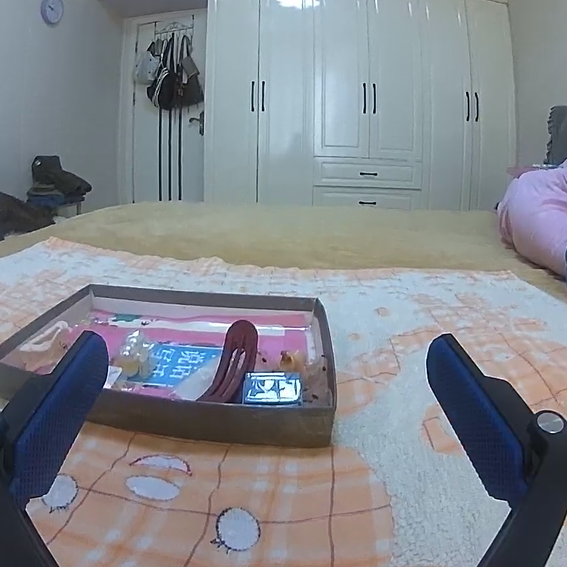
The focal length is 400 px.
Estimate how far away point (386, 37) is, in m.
2.552
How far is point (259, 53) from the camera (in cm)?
268.7
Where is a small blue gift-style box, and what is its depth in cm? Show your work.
Position in the image: (262, 387)
Endpoints: (242, 389), (302, 389)
Size in the image = 302 − 242 = 60 px
Actual size ≈ 4.3 cm
Distance from the camera = focal length × actual size ÷ size in the image = 400 × 4.3 ÷ 60 = 28.7 cm
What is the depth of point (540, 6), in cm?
188.0
